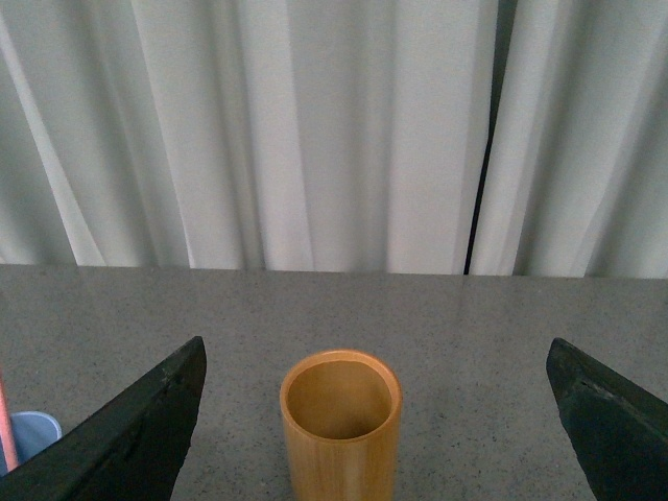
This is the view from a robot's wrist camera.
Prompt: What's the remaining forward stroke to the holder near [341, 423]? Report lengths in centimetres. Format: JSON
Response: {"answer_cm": 15.0}

